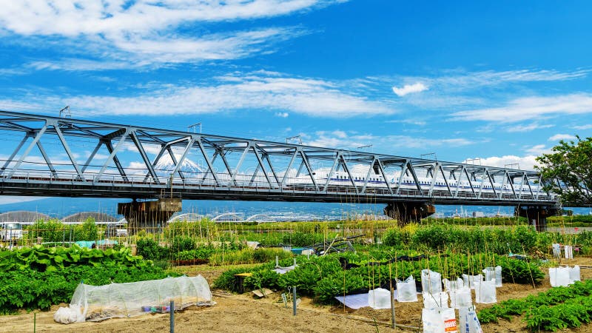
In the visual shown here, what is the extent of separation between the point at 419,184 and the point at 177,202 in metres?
39.3

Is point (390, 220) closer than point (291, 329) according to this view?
No

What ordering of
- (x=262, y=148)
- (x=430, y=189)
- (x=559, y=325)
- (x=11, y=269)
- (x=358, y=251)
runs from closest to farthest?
1. (x=559, y=325)
2. (x=11, y=269)
3. (x=358, y=251)
4. (x=262, y=148)
5. (x=430, y=189)

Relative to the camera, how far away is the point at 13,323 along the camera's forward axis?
36.0 feet

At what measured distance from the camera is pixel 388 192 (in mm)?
69750

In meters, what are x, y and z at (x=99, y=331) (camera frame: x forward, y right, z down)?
(10.04, -4.14, 3.47)

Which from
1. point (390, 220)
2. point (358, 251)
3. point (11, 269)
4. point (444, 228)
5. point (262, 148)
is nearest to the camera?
point (11, 269)

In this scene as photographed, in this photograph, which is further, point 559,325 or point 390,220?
point 390,220

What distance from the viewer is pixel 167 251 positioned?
24.2 meters

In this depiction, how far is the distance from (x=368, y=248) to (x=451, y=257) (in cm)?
798

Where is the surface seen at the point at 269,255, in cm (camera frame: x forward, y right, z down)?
(2398, -132, 449)

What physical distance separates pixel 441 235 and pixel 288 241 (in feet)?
38.1

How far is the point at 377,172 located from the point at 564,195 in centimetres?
3403

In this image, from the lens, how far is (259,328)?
1002cm

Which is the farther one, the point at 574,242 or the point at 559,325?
the point at 574,242

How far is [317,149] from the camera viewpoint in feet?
175

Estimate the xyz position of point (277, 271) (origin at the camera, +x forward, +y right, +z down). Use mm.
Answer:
(16219, -642, 3563)

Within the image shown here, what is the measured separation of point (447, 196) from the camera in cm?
6794

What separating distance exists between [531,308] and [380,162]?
52427 mm

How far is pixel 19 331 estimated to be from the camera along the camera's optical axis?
10062 millimetres

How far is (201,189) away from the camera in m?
41.0

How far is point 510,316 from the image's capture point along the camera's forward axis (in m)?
9.81

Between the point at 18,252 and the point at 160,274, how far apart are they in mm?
4146
